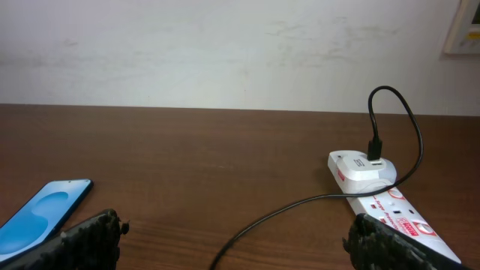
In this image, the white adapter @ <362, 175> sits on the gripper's right.
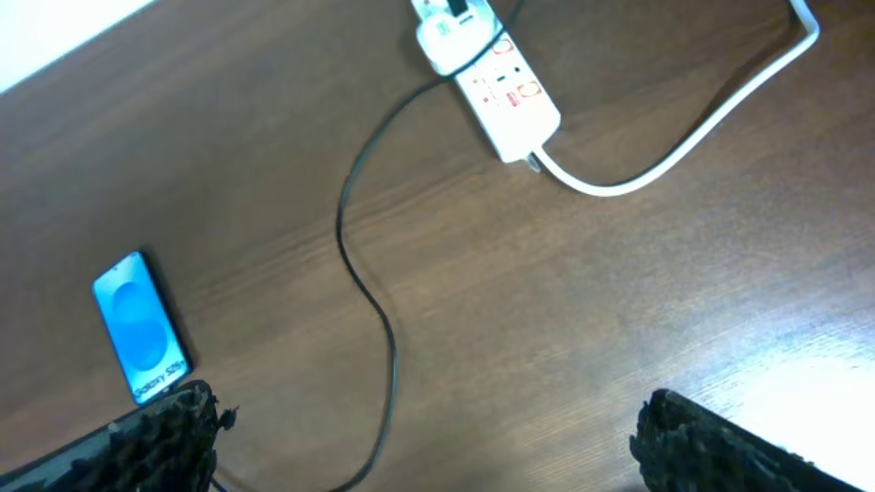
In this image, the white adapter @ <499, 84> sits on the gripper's right.
